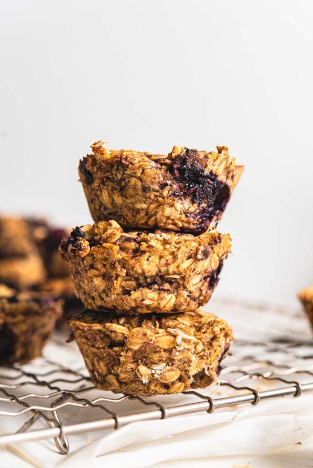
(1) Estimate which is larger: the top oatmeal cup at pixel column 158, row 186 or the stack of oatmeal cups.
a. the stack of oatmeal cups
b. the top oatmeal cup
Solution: a
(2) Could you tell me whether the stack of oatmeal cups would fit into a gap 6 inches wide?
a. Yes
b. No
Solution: a
